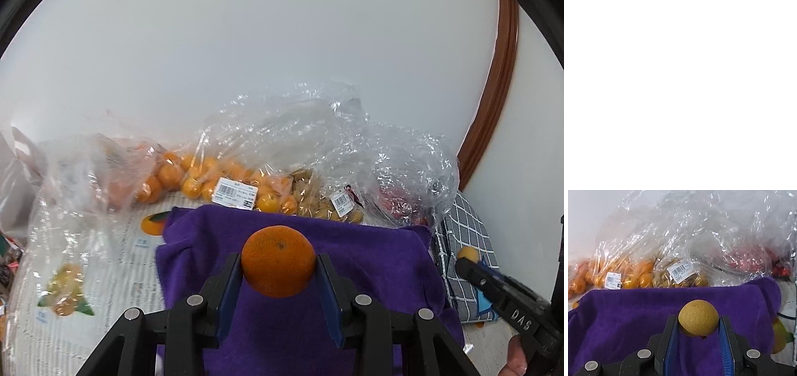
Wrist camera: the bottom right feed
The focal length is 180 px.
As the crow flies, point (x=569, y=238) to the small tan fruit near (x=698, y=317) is 501mm.
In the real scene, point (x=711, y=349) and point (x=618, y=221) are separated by 317mm, point to point.
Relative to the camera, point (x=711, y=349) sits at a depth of 224mm.
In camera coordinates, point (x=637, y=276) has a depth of 348mm.
